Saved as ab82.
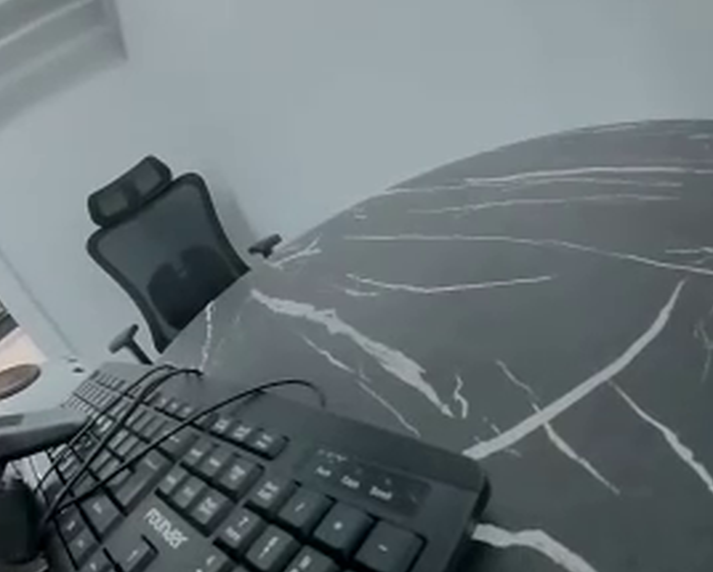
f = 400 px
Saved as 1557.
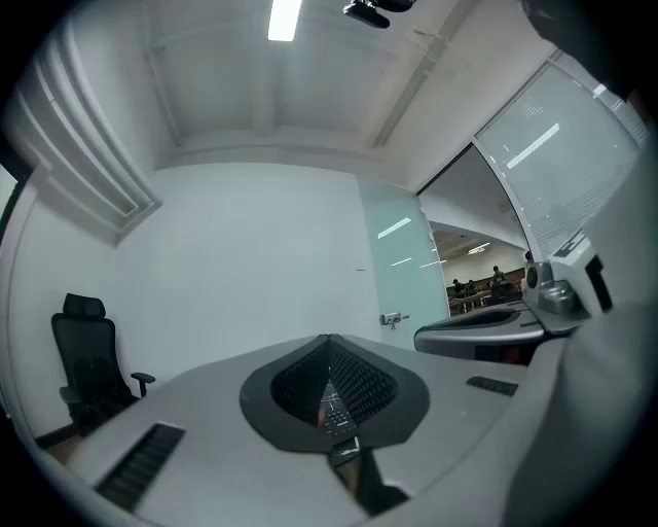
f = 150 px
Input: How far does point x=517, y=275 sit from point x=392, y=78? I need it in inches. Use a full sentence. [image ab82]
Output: The direct distance between point x=392, y=78 and point x=517, y=275 works out to 28.1 inches.
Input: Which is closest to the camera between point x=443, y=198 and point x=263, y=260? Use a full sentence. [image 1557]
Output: When point x=443, y=198 and point x=263, y=260 are compared by distance to the camera, the closer is point x=263, y=260.
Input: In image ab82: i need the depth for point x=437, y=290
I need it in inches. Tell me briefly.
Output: Point x=437, y=290 appears at a camera distance of 12.0 inches.
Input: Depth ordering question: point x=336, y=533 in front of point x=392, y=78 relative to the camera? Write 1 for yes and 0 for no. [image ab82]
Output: 1
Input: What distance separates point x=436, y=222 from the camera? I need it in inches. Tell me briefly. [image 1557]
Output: Point x=436, y=222 lies at roughly 82.2 inches from the camera.
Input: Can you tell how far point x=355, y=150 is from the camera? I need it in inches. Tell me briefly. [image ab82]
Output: The camera is separated from point x=355, y=150 by 41.3 inches.
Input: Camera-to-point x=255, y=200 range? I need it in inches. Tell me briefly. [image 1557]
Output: Point x=255, y=200 is at a depth of 50.0 inches.
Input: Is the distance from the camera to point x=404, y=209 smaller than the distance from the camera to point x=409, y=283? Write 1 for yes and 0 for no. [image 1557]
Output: 0
